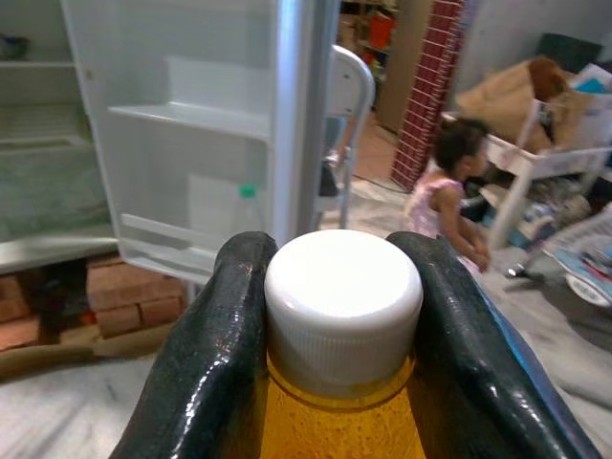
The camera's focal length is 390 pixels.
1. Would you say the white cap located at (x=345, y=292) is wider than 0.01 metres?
yes
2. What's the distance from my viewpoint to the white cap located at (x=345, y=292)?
Its depth is about 6.7 centimetres.
